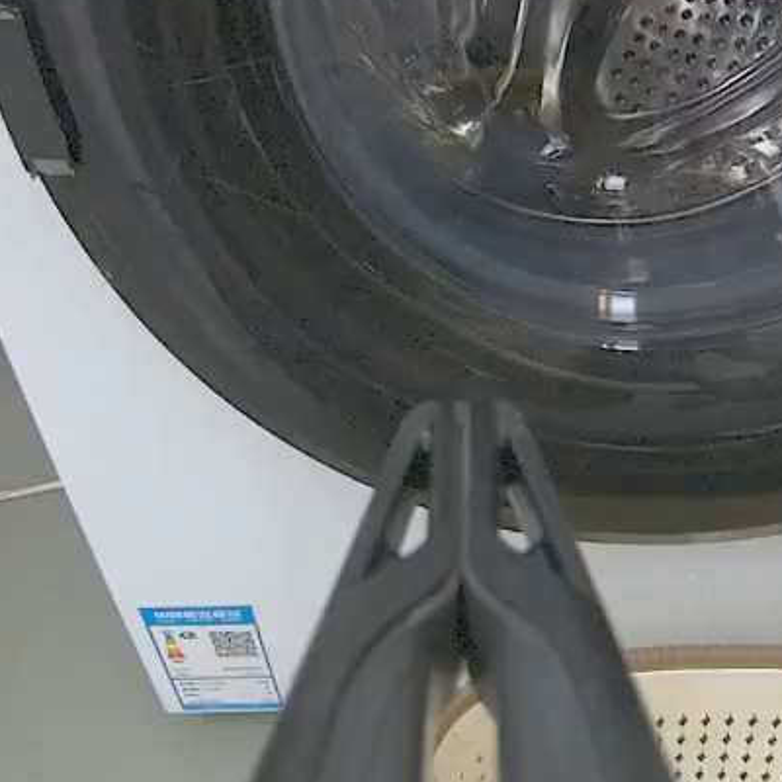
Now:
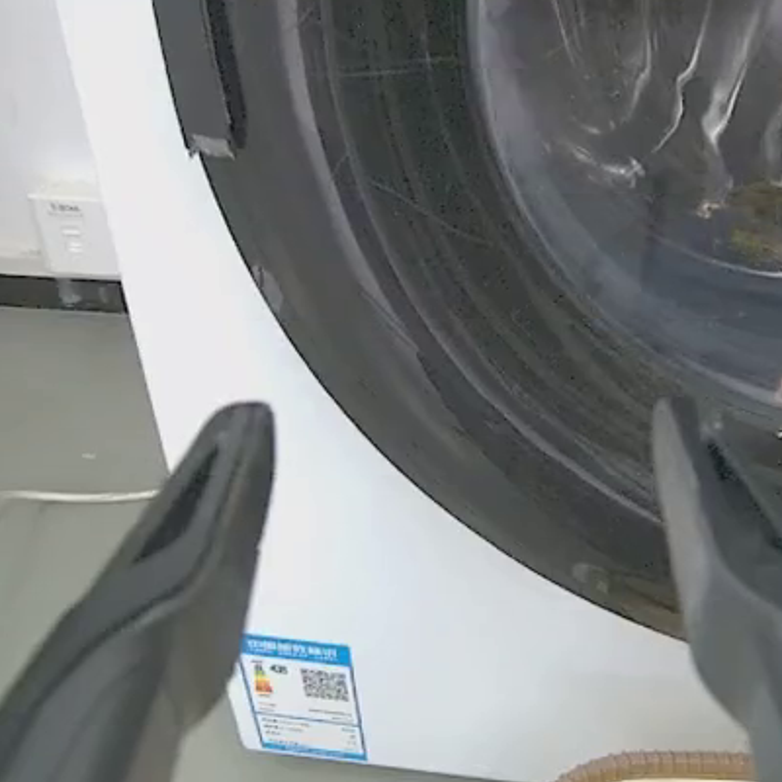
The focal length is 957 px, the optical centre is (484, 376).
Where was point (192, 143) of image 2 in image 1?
[32, 166]
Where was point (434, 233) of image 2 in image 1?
[270, 223]
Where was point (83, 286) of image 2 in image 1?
out of view
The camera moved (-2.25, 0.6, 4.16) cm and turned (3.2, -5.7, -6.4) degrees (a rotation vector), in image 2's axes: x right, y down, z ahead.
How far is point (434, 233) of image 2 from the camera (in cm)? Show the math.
Same point in image 1: (270, 223)
Lens distortion: small
With the camera's turn undone = (270, 223) rotated by (-3.2, 5.7, 6.4) degrees = (384, 262)
Shift in x = 384 - 434 = -50 px
Pixels from centre = 384 - 484 = -100 px
Depth = (focal length · move right - pixels from centre · move ahead) / shift = (957 · (-2.25) - (-100) · 4.16) / (-50) = (-2153.25 - (-416)) / (-50) = -1737.25 / (-50) = 34.7 cm
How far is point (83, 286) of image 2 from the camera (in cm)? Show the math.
Same point in image 1: out of view, so can't triangulate
Depth by eye ≈ 110.8 cm
